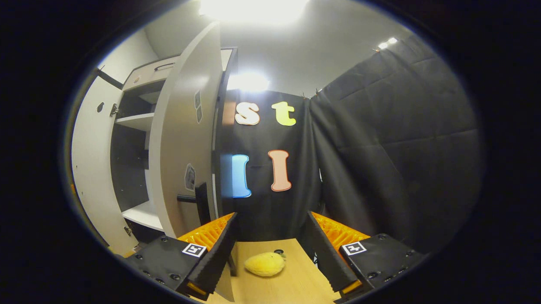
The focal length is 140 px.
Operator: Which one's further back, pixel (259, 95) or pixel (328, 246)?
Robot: pixel (259, 95)
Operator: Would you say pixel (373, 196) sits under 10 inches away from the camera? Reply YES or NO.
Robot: NO
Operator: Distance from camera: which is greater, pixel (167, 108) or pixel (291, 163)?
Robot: pixel (291, 163)
